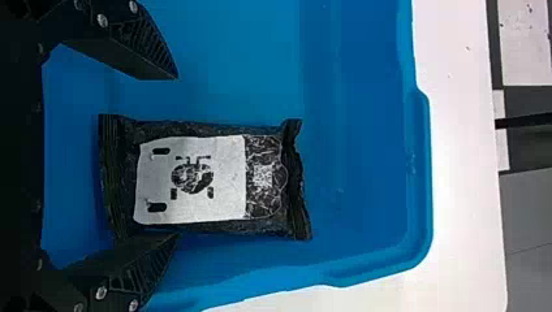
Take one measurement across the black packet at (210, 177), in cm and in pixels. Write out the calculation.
True size ≈ 13.1 cm
Opposite edges: (100, 176), (302, 178)
Apparent size = √((302 − 100)² + (178 − 176)²) = 202 px
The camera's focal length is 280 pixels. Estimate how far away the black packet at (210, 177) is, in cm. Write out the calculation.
Depth = focal length × true size / apparent size = 280 × 13.1 / 202 = 18.2 cm
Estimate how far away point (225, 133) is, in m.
0.190
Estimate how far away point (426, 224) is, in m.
0.189
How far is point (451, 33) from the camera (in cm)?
30.0
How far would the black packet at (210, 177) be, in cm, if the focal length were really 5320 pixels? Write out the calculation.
Depth = focal length × true size / apparent size = 5320 × 13.1 / 202 = 345.0 cm
